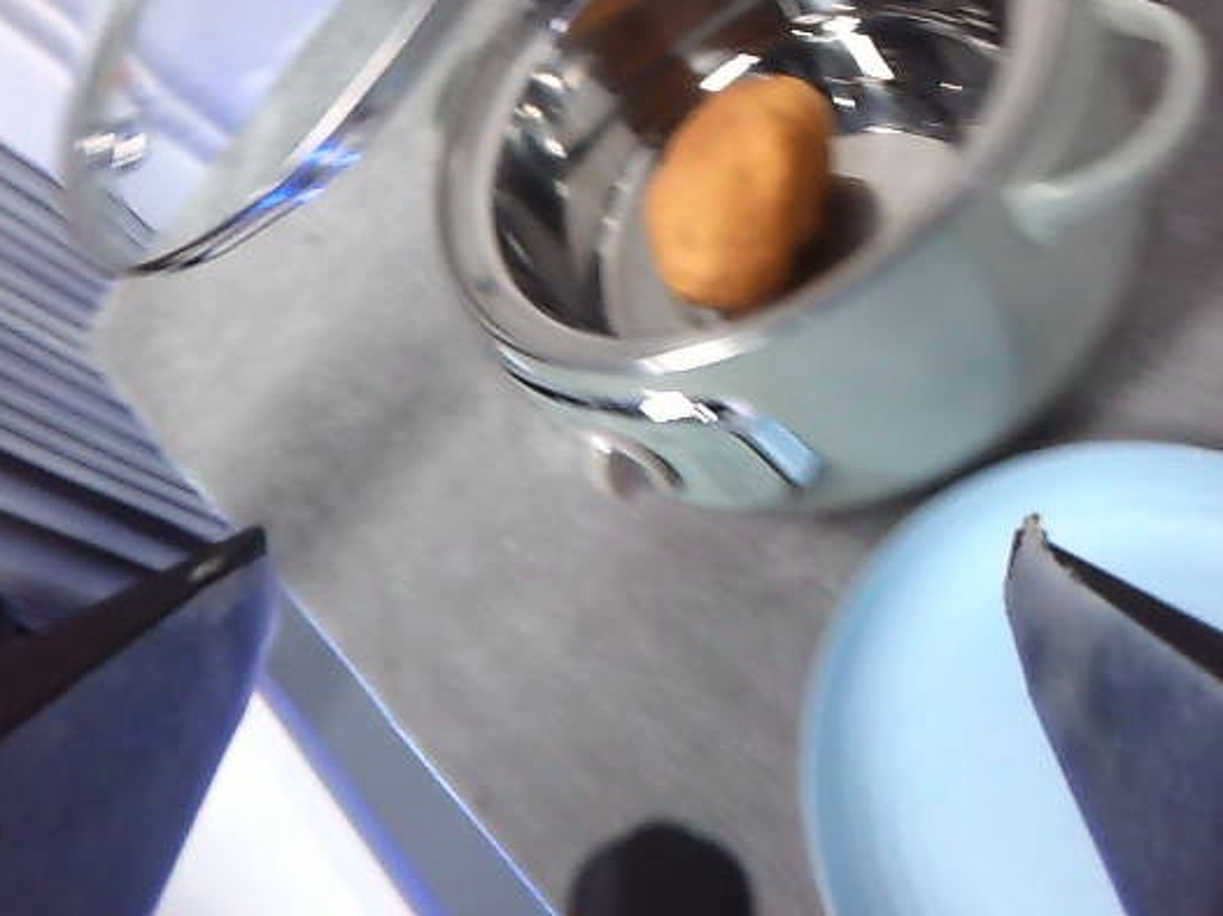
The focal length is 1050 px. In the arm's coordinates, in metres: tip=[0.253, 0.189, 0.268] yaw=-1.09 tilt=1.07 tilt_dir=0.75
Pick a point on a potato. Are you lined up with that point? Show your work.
Potato: at (741, 189)
Going straight down, the gripper lands at: (1016, 894)
Error right in the picture ≈ -0.033 m
Error up in the picture ≈ 0.213 m
Picture right, in the arm's axes = (cos(yaw), sin(yaw)) = (cos(-1.09), sin(-1.09)) = (0.462, -0.887)
Picture up, in the arm's axes = (-sin(yaw), cos(yaw)) = (0.887, 0.462)
Move = error right * picture right + error up * picture up = -0.033 * (0.462, -0.887) + 0.213 * (0.887, 0.462) = (0.174, 0.128) m
Goal = tip + move = (0.253, 0.189) + (0.174, 0.128) = (0.427, 0.317) m
Distance to move = sqrt(0.174^2 + 0.128^2) = 0.216 m
Lined up (within 0.02 m)? 0.216 >= 0.02, so no
